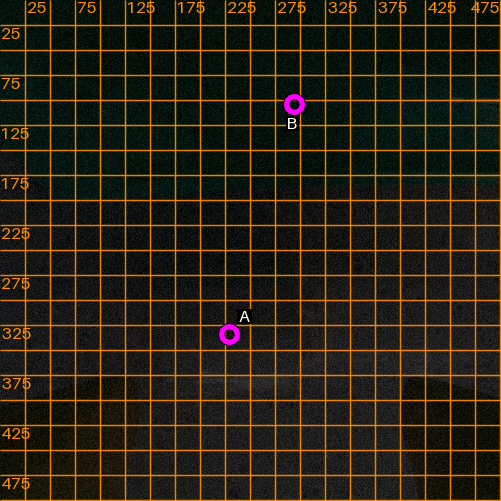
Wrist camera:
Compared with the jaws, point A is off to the left.
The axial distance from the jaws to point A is 0.7 inches.
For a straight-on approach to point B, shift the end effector 0.2 inches right and 2.5 inches up.
